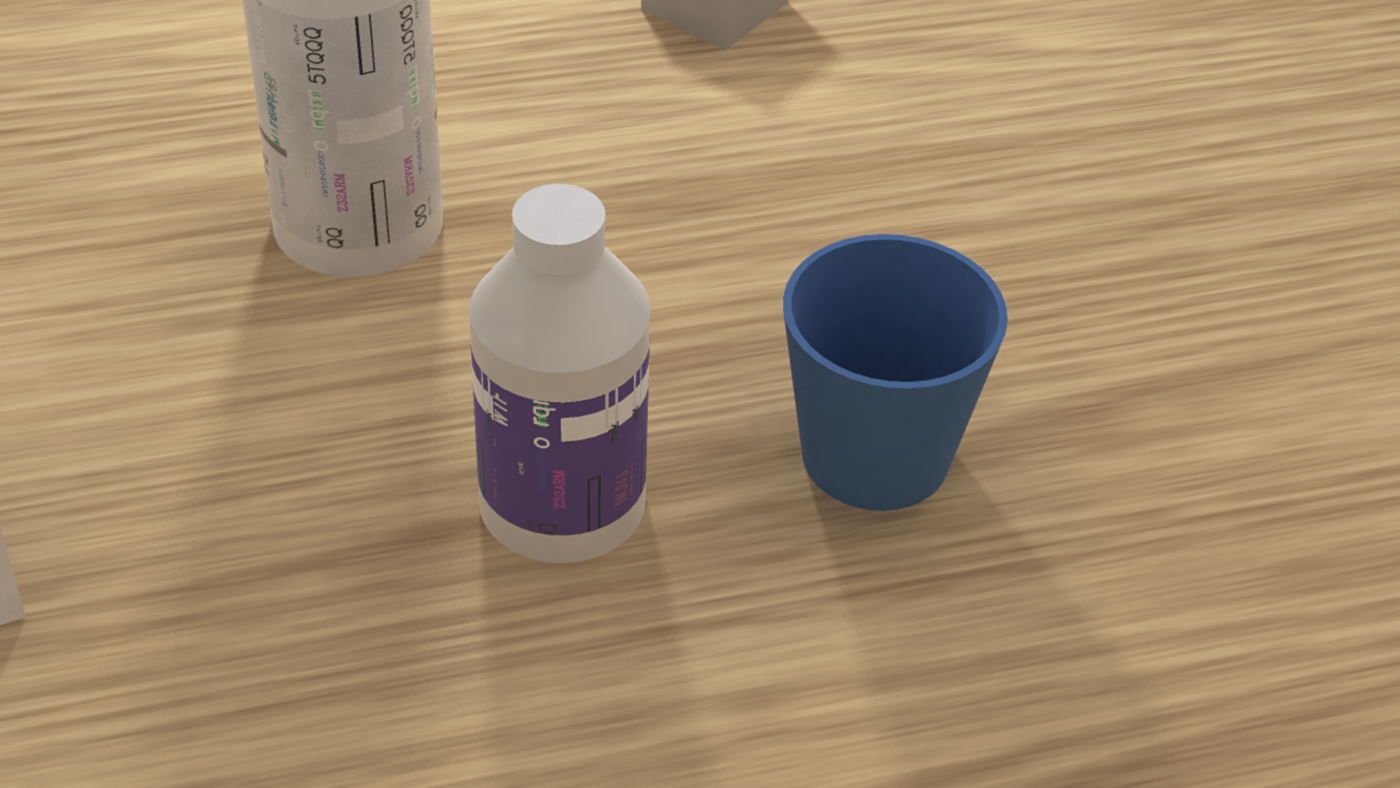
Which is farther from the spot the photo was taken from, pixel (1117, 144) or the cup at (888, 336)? pixel (1117, 144)
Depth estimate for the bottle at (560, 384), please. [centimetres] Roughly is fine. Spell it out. seventy-three centimetres
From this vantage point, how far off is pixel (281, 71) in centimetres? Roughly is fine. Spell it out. eighty-three centimetres
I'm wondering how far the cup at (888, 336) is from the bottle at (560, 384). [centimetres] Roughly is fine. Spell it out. sixteen centimetres
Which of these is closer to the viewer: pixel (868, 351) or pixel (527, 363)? pixel (527, 363)
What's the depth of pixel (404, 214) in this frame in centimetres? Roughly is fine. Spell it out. eighty-nine centimetres
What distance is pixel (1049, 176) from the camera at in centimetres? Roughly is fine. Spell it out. ninety-six centimetres
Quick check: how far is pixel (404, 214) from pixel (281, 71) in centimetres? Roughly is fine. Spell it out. eight centimetres
